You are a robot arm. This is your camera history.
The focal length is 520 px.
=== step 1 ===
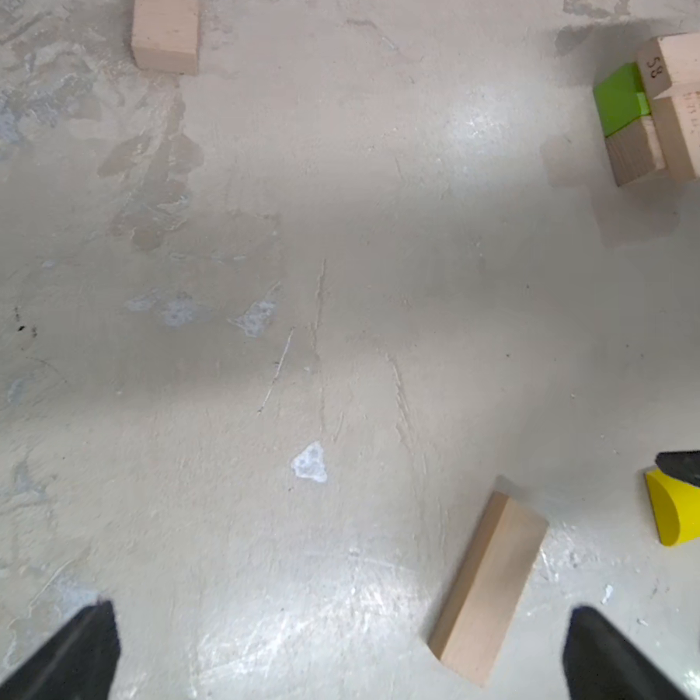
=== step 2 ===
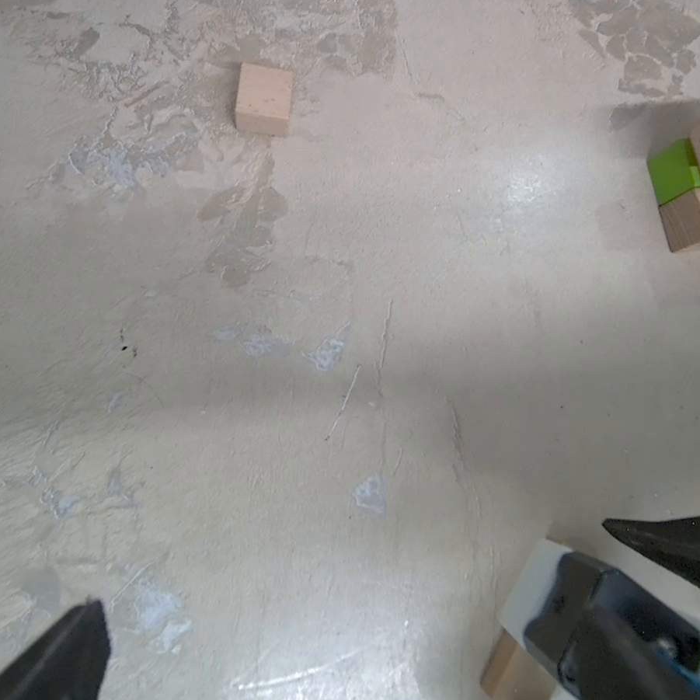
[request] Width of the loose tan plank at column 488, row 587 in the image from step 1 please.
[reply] 3.1 centimeters.
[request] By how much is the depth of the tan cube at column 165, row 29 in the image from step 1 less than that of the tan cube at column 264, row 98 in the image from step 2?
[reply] 3.9 centimeters.
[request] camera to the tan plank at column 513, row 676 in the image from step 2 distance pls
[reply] 24.0 centimeters.
